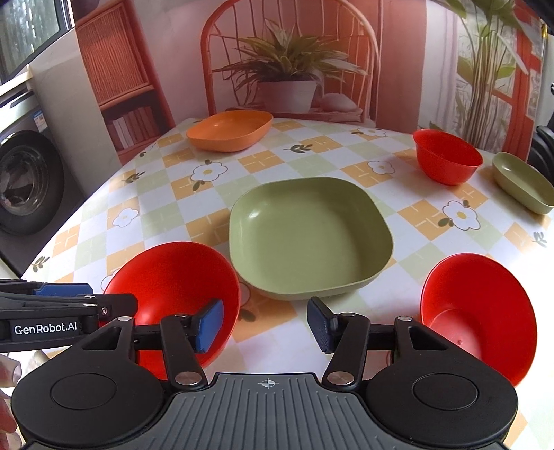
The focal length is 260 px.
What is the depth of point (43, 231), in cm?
93.9
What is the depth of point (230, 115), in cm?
49.8
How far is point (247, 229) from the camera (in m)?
0.27
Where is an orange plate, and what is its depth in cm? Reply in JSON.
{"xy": [229, 129], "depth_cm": 48.7}
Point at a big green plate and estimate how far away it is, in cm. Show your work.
Location: (308, 235)
Edge pixels: (229, 248), (388, 227)
Size in the image = sqrt((388 - 229)^2 + (248 - 227)^2) = 160 px
True size: about 15.0 cm
Distance from the camera = focal length * true size / size in the image = 260 * 15.0 / 160 = 24.4 cm
